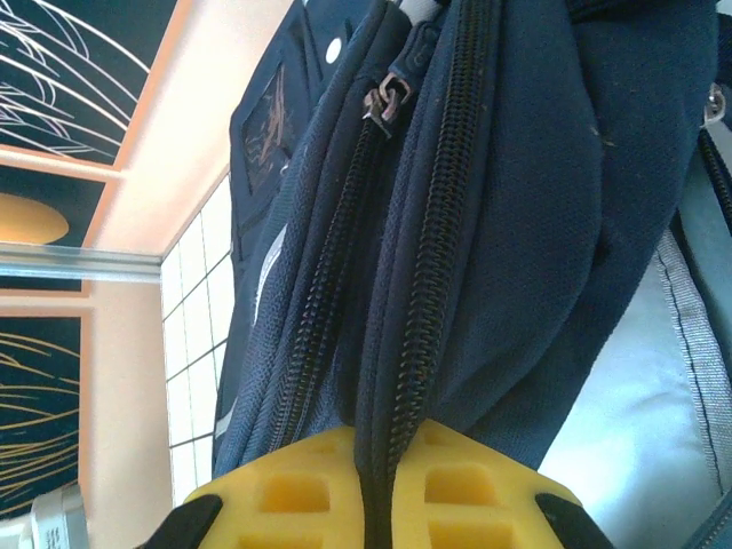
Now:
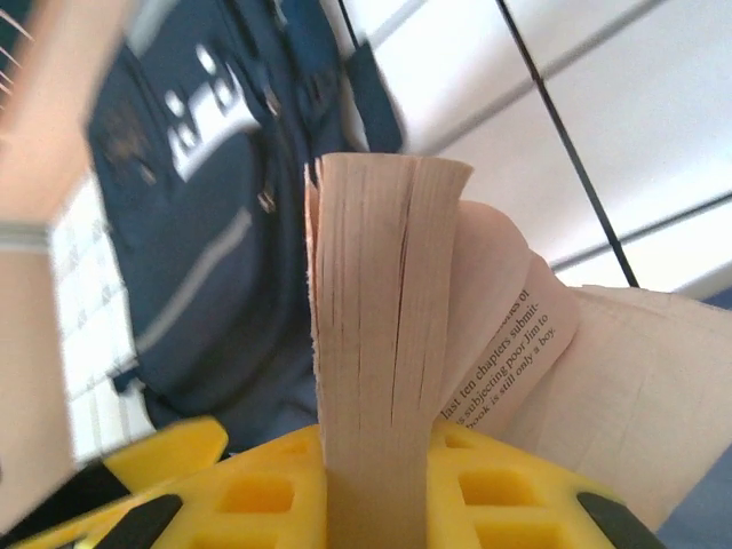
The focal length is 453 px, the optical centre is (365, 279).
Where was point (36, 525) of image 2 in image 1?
out of view
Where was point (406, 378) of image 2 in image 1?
moved
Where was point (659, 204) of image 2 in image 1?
out of view
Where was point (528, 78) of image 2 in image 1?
out of view
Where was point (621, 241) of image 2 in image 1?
out of view
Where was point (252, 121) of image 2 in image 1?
hidden
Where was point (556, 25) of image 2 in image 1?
out of view
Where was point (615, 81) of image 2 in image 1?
out of view
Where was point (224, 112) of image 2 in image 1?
hidden
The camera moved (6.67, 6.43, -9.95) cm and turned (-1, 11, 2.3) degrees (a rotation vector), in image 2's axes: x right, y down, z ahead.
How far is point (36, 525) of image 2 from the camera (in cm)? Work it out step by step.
In image 1: out of view, so can't triangulate
Depth ≈ 19.8 cm
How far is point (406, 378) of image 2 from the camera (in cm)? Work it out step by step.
In image 1: it moved, so can't triangulate
Depth ≈ 7.0 cm
